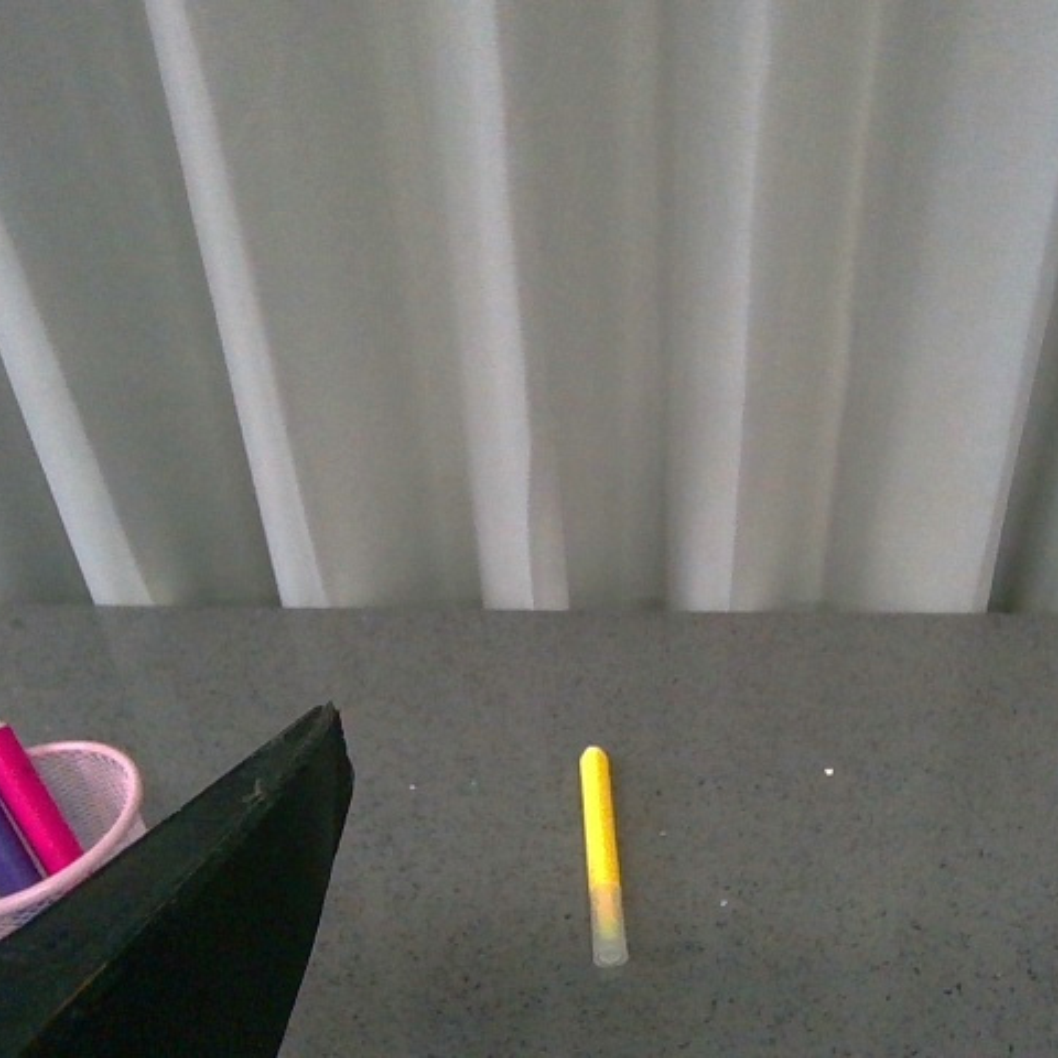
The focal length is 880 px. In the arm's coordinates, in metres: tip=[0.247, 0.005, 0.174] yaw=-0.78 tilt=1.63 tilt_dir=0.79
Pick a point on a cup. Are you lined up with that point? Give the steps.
Cup: pixel (71, 796)
Spot straight below the gripper: below the image
Gap right in the image ~ -0.262 m
Gap up in the image ~ 0.215 m
Image right, in the arm's axes = (cos(yaw), sin(yaw)) = (cos(-0.78), sin(-0.78)) = (0.711, -0.703)
Image up, in the arm's axes = (-sin(yaw), cos(yaw)) = (0.703, 0.711)
Move = gap right * image right + gap up * image up = -0.262 * (0.711, -0.703) + 0.215 * (0.703, 0.711) = (-0.035, 0.337) m
Goal = tip + move = (0.247, 0.005) + (-0.035, 0.337) = (0.212, 0.342) m
Length of the move = sqrt((-0.035)**2 + 0.337**2) = 0.339 m
Lined up (within 0.02 m)? 0.339 >= 0.02, so no
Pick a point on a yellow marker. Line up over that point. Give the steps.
Yellow marker: pixel (602, 856)
Spot straight below the gripper: below the image
Gap right in the image ~ -0.026 m
Gap up in the image ~ 0.236 m
Image right, in the arm's axes = (cos(yaw), sin(yaw)) = (cos(-0.78), sin(-0.78)) = (0.711, -0.703)
Image up, in the arm's axes = (-sin(yaw), cos(yaw)) = (0.703, 0.711)
Move = gap right * image right + gap up * image up = -0.026 * (0.711, -0.703) + 0.236 * (0.703, 0.711) = (0.147, 0.186) m
Goal = tip + move = (0.247, 0.005) + (0.147, 0.186) = (0.394, 0.191) m
Length of the move = sqrt(0.147**2 + 0.186**2) = 0.237 m
Already lined up (within 0.02 m)? 0.237 >= 0.02, so no
